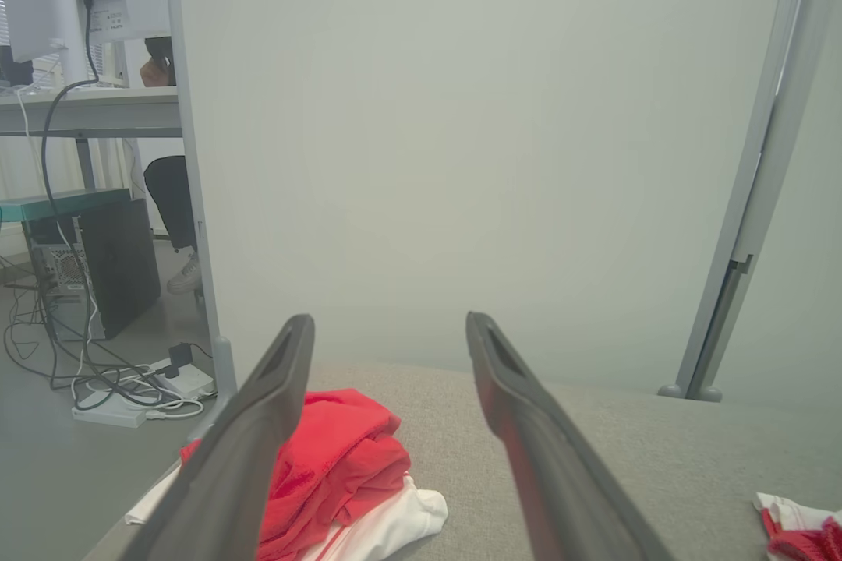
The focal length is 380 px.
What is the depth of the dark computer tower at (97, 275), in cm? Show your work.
Real span ≈ 46.9 cm
Endpoints: (83, 210), (111, 338)
Span in pixels = sqrt((111 - 83)^2 + (338 - 210)^2) = 131 px
Distance from the camera = focal length * real span / span in pixels = 380 * 46.9 / 131 = 136.0 cm
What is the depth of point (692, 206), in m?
0.624
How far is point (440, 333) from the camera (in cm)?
78.4
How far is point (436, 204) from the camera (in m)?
0.703
